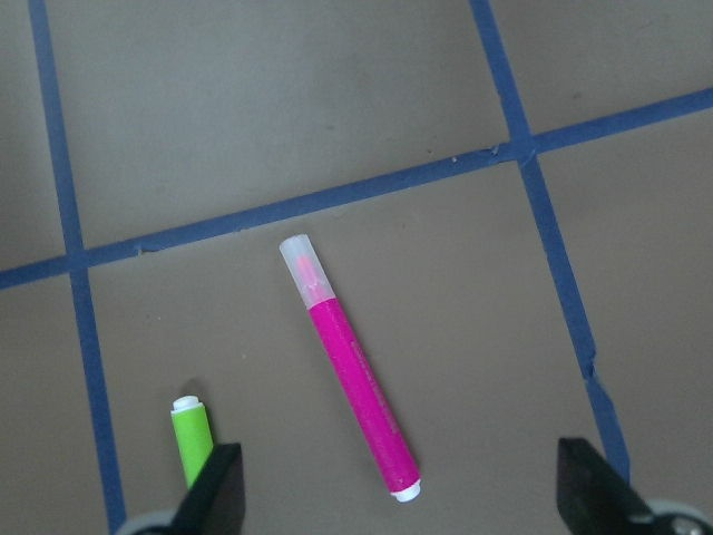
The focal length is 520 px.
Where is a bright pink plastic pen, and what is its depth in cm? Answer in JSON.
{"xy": [380, 428], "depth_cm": 23.8}
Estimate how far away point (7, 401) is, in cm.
26.7
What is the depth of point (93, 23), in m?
0.292
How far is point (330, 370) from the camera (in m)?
0.254
